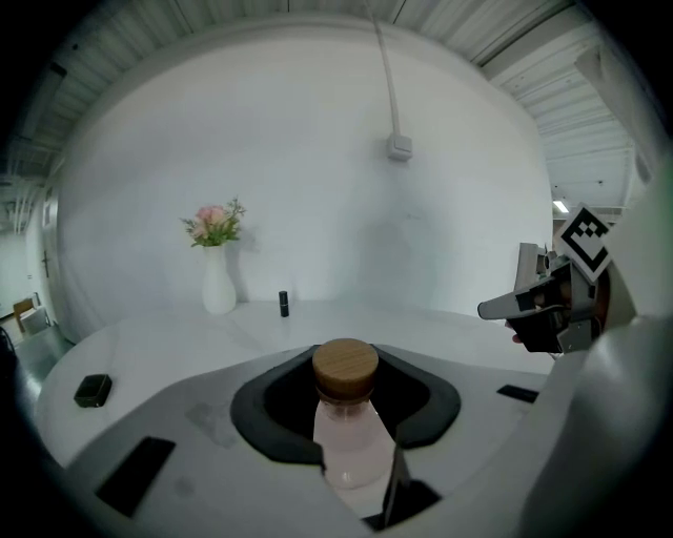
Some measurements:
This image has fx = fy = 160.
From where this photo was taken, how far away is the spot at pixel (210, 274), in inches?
14.4 in.
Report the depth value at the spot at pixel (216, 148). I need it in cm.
39.7 cm.
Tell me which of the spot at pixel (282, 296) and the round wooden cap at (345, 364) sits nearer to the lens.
The round wooden cap at (345, 364).
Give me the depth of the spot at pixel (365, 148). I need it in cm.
48.0 cm.
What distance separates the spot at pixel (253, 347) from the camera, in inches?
11.0 in.
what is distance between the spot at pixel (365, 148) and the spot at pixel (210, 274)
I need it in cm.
63.8 cm.
